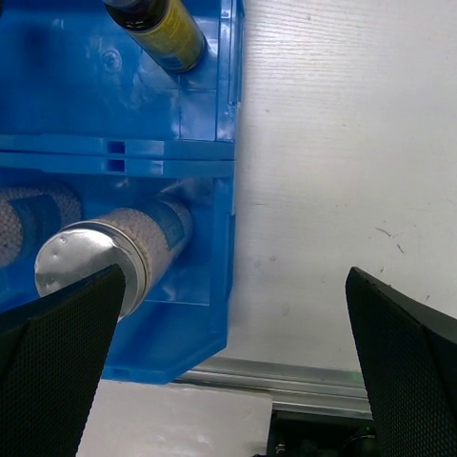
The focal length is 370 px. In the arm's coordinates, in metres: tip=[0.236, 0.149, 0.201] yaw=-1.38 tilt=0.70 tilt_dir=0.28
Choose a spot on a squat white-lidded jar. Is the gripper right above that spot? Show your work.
Squat white-lidded jar: at (142, 237)
Spot straight below the gripper: (258, 212)
Offset right in the picture ≈ -0.061 m
Offset up in the picture ≈ 0.001 m
Picture right, in the arm's axes = (cos(yaw), sin(yaw)) = (cos(-1.38), sin(-1.38)) = (0.190, -0.982)
Picture up, in the arm's axes = (-sin(yaw), cos(yaw)) = (0.982, 0.190)
Move = offset right × picture right + offset up × picture up = -0.061 × (0.190, -0.982) + 0.001 × (0.982, 0.190) = (-0.011, 0.060) m
Target = tip + move = (0.236, 0.149) + (-0.011, 0.060) = (0.225, 0.209) m
Length of the move = √((-0.011)² + 0.060²) = 0.061 m
Lined up (within 0.02 m)? 0.061 ≥ 0.02, so no
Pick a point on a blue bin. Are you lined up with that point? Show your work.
Blue bin: at (53, 80)
Spot straight below the gripper: (258, 212)
Offset right in the picture ≈ -0.179 m
Offset up in the picture ≈ 0.113 m
Picture right, in the arm's axes = (cos(yaw), sin(yaw)) = (cos(-1.38), sin(-1.38)) = (0.190, -0.982)
Picture up, in the arm's axes = (-sin(yaw), cos(yaw)) = (0.982, 0.190)
Move = offset right × picture right + offset up × picture up = -0.179 × (0.190, -0.982) + 0.113 × (0.982, 0.190) = (0.077, 0.197) m
Target = tip + move = (0.236, 0.149) + (0.077, 0.197) = (0.313, 0.346) m
Length of the move = √(0.077² + 0.197²) = 0.212 m
Lined up (within 0.02 m)? 0.212 ≥ 0.02, so no
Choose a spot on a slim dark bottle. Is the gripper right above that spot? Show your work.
Slim dark bottle: at (161, 26)
Spot straight below the gripper: (258, 212)
Offset right in the picture ≈ -0.054 m
Offset up in the picture ≈ 0.123 m
Picture right, in the arm's axes = (cos(yaw), sin(yaw)) = (cos(-1.38), sin(-1.38)) = (0.190, -0.982)
Picture up, in the arm's axes = (-sin(yaw), cos(yaw)) = (0.982, 0.190)
Move = offset right × picture right + offset up × picture up = -0.054 × (0.190, -0.982) + 0.123 × (0.982, 0.190) = (0.111, 0.076) m
Target = tip + move = (0.236, 0.149) + (0.111, 0.076) = (0.347, 0.225) m
Length of the move = √(0.111² + 0.076²) = 0.135 m
Lined up (within 0.02 m)? 0.135 ≥ 0.02, so no
